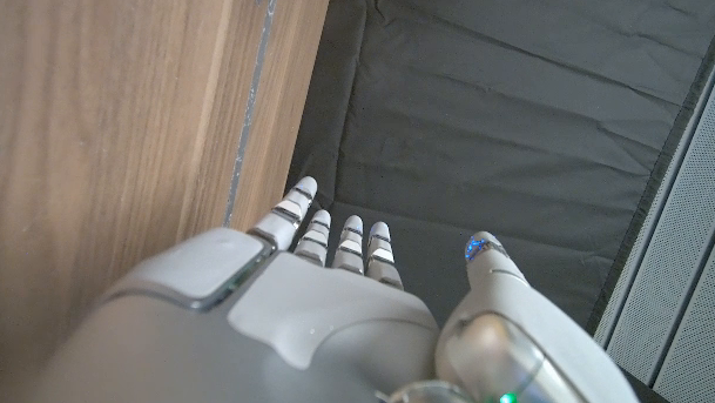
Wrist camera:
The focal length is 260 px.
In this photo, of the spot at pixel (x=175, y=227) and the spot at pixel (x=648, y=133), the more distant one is the spot at pixel (x=648, y=133).
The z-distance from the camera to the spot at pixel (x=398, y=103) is 21 inches.
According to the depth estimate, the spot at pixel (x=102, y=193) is 5 inches from the camera.
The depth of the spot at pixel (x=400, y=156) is 22 inches.
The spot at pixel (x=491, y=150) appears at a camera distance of 23 inches.
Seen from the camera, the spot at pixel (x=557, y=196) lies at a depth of 25 inches.
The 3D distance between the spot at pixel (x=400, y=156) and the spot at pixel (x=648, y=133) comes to 24 inches.
